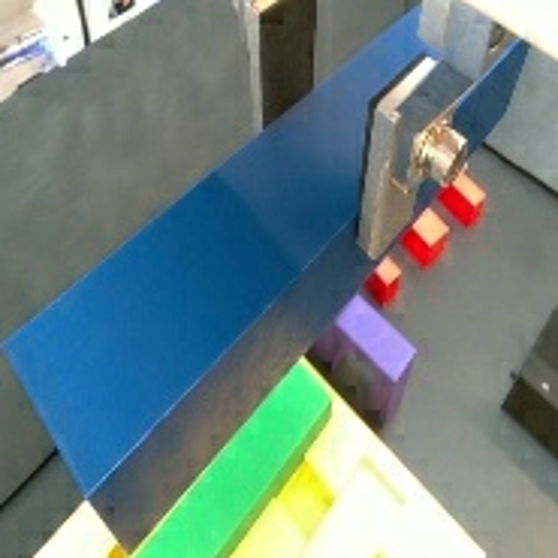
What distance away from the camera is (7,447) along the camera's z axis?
399mm

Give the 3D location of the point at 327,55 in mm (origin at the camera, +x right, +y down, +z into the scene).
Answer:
(59, -204, 569)

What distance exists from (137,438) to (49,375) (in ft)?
0.086

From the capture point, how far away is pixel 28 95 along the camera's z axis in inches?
16.03

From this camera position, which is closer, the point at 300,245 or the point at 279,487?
the point at 300,245

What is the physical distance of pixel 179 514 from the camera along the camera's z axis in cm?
31.8

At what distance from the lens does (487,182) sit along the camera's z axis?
567 mm

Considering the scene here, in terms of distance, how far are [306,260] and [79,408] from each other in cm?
6.6

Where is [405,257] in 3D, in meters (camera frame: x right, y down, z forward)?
(0.140, -0.018, 0.517)

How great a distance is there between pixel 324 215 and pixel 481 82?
86mm

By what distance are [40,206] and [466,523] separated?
1.352 feet

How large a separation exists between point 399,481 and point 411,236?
0.729 ft

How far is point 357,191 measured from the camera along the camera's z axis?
15.1 cm

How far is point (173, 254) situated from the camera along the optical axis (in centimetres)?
13.6

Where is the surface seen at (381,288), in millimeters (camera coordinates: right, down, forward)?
(106, 7, 482)

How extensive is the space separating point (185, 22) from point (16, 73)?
304mm

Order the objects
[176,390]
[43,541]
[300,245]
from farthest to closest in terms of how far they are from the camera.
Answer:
[43,541]
[300,245]
[176,390]

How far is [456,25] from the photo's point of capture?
10.8 cm

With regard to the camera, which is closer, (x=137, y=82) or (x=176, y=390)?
(x=176, y=390)

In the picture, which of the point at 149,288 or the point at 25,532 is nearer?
the point at 149,288

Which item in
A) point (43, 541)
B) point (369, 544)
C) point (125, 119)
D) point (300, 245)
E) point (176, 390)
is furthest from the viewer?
point (125, 119)

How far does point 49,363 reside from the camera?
0.119 metres

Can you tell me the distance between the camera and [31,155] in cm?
40.7
